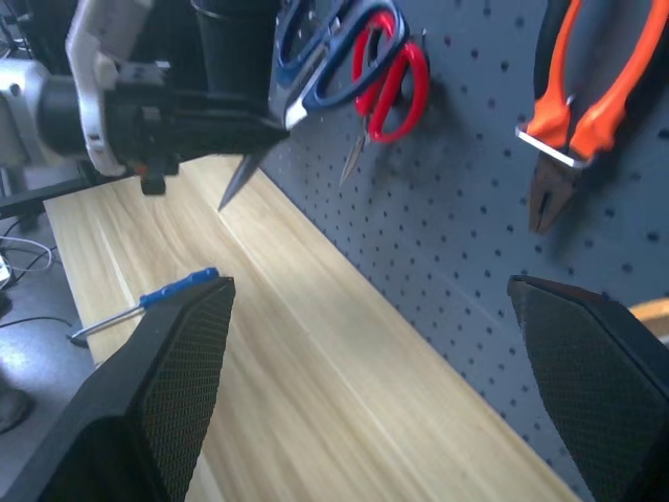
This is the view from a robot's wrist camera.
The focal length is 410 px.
Question: Pixel (361,178) or pixel (384,487): which one is nearer the camera?
Answer: pixel (384,487)

Question: I need to know: is pixel (272,456) over 200 millimetres from the camera? Yes or no?
Answer: yes

Question: How much distance separates the camera from pixel (605,329) in millimetres? Just the number.
Answer: 70

Question: From the camera's point of view, is pixel (282,261) or pixel (210,190) farther away?
Answer: pixel (210,190)

Question: is the camera less than 200 millimetres away from pixel (454,178)
Yes or no?
Answer: no

